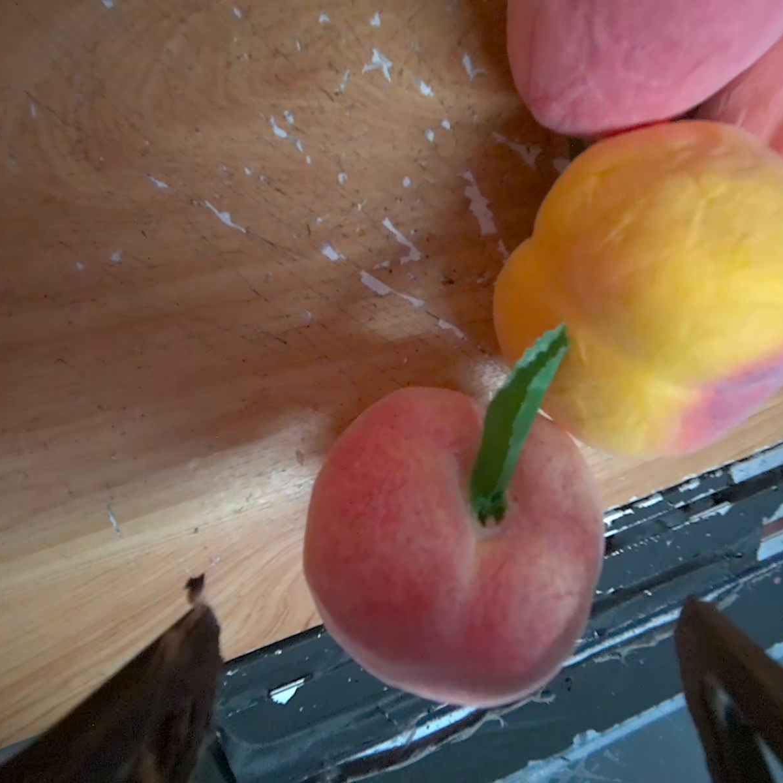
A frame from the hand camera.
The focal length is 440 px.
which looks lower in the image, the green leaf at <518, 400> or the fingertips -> The fingertips
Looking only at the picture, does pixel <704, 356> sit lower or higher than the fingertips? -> Higher
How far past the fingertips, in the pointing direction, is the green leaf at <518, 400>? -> 0.03 metres
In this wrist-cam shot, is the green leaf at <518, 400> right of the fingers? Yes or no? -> Yes
